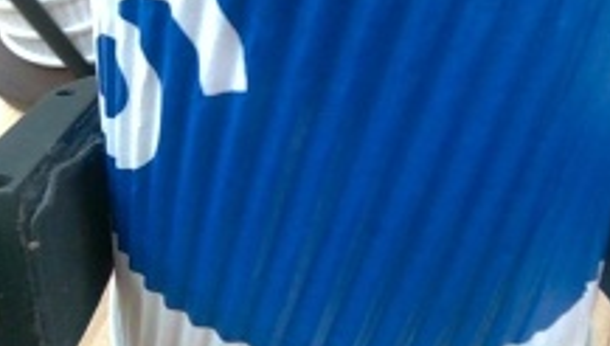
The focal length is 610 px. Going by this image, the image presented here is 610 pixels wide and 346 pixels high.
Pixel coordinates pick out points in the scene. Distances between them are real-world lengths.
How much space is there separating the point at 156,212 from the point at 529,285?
4.1cm

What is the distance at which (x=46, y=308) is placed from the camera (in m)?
0.075

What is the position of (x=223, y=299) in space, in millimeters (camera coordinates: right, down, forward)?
(-9, 14, 69)

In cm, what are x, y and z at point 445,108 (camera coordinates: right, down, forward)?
(1.3, -0.6, 5.5)

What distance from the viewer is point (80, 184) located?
0.081 metres

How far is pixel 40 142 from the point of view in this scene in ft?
0.260

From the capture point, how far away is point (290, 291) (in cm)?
6.6

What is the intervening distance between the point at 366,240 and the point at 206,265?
18mm

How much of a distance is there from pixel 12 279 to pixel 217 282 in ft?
0.081

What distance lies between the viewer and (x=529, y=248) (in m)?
0.063

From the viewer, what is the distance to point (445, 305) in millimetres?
65

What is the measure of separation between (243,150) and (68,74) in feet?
0.556

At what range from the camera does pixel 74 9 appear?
186mm

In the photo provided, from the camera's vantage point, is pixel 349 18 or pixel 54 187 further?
pixel 54 187

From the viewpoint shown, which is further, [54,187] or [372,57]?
[54,187]

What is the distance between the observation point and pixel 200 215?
6.6 centimetres

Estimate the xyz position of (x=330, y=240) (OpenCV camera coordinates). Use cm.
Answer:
(0.3, 0.7, 6.2)

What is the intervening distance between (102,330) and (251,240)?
0.431 feet

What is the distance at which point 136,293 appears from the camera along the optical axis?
77 millimetres
